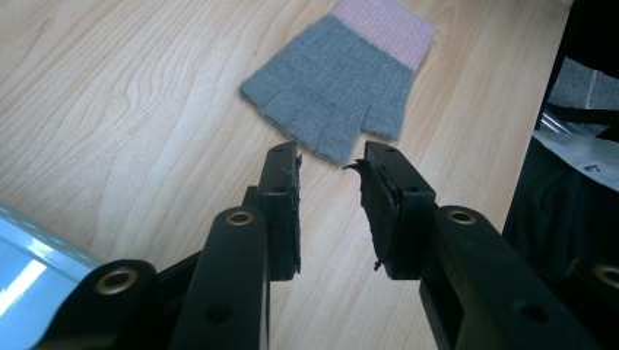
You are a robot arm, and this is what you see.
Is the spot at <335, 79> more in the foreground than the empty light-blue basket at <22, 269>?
nope
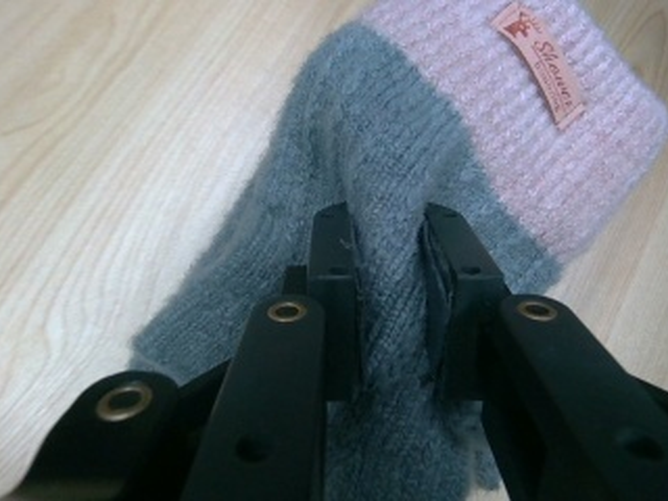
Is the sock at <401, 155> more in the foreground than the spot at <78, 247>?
yep
